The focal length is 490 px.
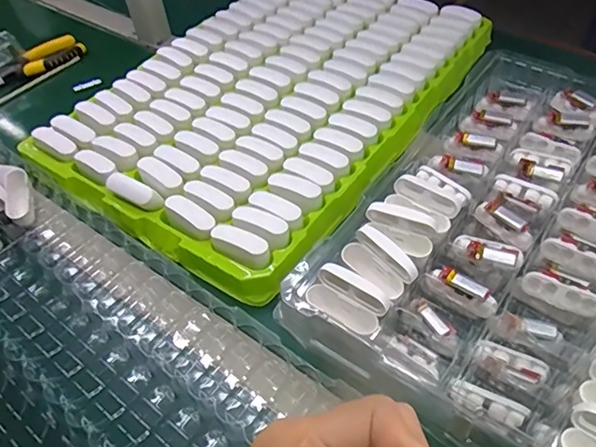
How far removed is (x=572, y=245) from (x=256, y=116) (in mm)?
383

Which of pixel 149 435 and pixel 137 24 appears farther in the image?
pixel 137 24

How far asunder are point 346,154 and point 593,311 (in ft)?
0.96

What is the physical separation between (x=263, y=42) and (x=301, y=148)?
0.27 metres

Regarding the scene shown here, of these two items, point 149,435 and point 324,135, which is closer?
point 149,435

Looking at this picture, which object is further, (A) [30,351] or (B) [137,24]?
(B) [137,24]

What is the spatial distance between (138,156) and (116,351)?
0.784ft

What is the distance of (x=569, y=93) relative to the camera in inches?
22.70

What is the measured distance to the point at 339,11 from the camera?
78.7 centimetres

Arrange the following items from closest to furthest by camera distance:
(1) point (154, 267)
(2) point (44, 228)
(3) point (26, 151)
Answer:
(1) point (154, 267) → (2) point (44, 228) → (3) point (26, 151)

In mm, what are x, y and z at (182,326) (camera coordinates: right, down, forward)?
(-108, 96, 454)

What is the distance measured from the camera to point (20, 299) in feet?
1.61

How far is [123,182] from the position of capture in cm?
55.1

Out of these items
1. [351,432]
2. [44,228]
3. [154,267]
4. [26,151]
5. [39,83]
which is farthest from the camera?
[39,83]

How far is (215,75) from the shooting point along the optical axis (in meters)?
0.70

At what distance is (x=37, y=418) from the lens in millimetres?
403

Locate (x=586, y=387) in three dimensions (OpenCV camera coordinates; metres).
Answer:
(0.212, 0.121, 0.352)

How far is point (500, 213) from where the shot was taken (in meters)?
0.46

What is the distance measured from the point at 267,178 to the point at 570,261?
12.32 inches

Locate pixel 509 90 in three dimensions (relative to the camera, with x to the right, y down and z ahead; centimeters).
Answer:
(25.8, -16.1, 60.3)

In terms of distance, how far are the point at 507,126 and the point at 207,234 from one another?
0.35m

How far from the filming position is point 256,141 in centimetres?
59.2

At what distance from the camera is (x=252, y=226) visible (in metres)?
0.50
